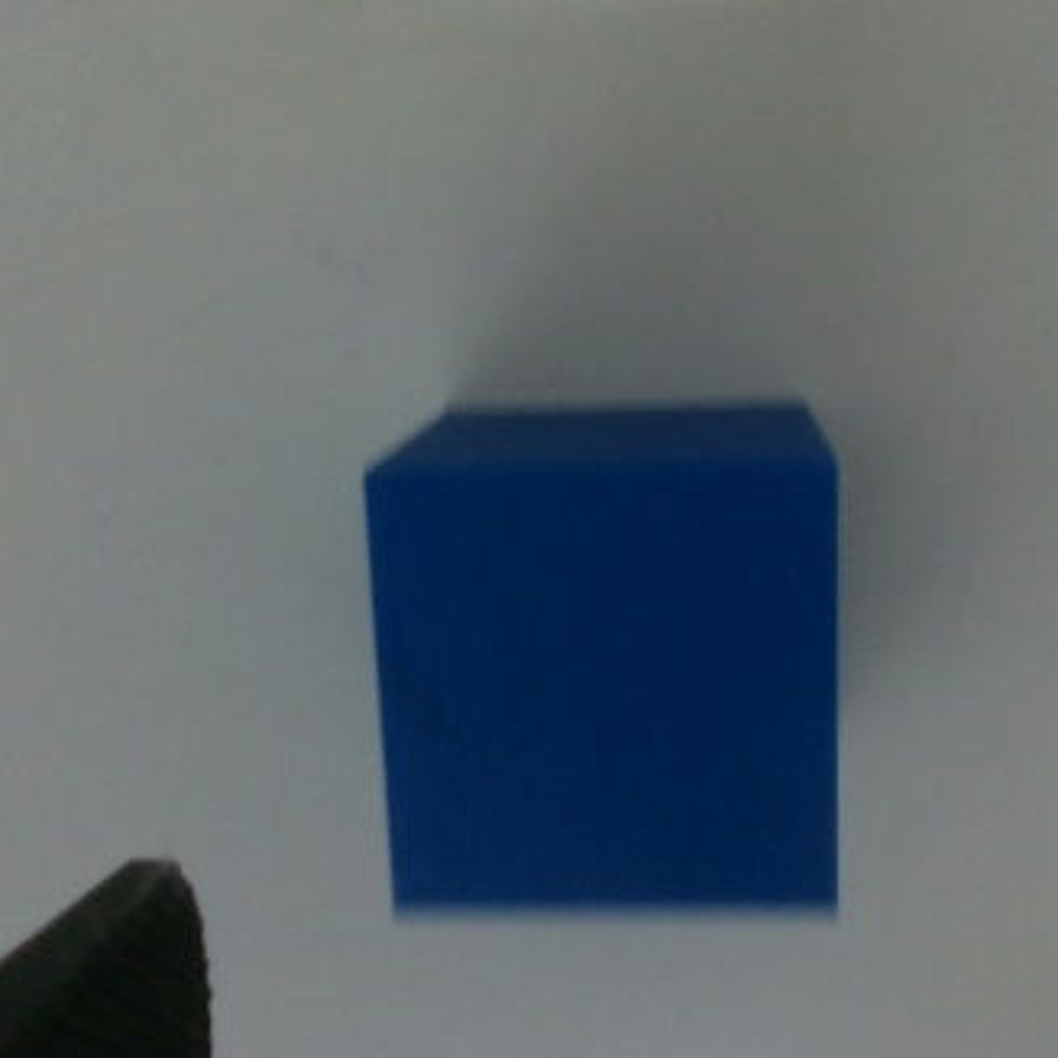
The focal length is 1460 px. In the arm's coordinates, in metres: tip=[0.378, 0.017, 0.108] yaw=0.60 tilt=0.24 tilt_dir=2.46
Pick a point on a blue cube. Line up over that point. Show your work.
Blue cube: at (603, 538)
Going straight down, the gripper lands at: (647, 848)
Error right in the picture: about -0.004 m
Error up in the picture: about 0.033 m
Picture right, in the arm's axes = (cos(yaw), sin(yaw)) = (cos(0.60), sin(0.60)) = (0.825, 0.565)
Picture up, in the arm's axes = (-sin(yaw), cos(yaw)) = (-0.565, 0.825)
Move = error right * picture right + error up * picture up = -0.004 * (0.825, 0.565) + 0.033 * (-0.565, 0.825) = (-0.022, 0.025) m
New position = tip + move = (0.378, 0.017) + (-0.022, 0.025) = (0.356, 0.042) m
Length of the move = sqrt((-0.022)^2 + 0.025^2) = 0.033 m
Lined up to begin with (within 0.02 m)? 0.033 >= 0.02, so no
